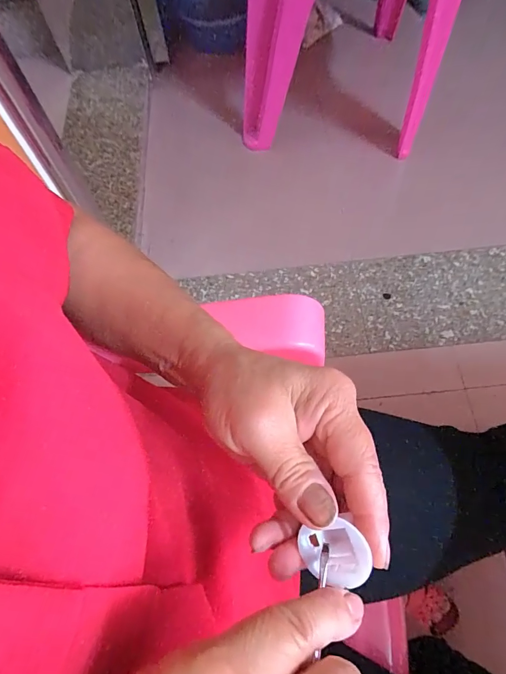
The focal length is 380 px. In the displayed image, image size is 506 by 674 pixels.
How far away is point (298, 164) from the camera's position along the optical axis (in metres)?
1.473

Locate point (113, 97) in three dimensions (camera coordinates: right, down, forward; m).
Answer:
(-0.390, -0.666, 1.160)

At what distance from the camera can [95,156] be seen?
3.586ft

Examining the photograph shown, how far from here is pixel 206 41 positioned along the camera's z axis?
47.49 inches

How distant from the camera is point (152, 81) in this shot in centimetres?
128.8

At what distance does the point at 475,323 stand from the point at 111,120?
107.7cm

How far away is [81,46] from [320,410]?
1536 mm

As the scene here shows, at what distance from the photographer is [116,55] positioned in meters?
1.285

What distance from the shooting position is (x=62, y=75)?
123.1 cm

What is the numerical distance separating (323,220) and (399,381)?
40.17 inches

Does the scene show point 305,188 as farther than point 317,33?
Yes

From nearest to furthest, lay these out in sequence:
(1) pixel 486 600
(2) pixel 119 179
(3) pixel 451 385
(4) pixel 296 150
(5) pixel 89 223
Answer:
(5) pixel 89 223 < (1) pixel 486 600 < (3) pixel 451 385 < (2) pixel 119 179 < (4) pixel 296 150

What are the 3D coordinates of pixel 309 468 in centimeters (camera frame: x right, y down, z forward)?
(2.6, 6.0, 16.7)

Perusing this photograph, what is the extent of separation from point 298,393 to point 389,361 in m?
0.682

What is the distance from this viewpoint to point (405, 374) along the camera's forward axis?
79.1 centimetres

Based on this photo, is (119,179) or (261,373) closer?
(261,373)

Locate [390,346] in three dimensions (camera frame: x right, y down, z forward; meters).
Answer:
(0.298, 0.026, 0.820)

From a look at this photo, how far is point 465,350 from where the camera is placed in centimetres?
79.9

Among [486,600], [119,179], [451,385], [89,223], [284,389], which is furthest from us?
[119,179]

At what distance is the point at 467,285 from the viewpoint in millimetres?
864

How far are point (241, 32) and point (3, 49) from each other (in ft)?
2.734

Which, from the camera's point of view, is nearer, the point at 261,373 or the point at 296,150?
the point at 261,373

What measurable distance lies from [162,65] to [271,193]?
0.557 m
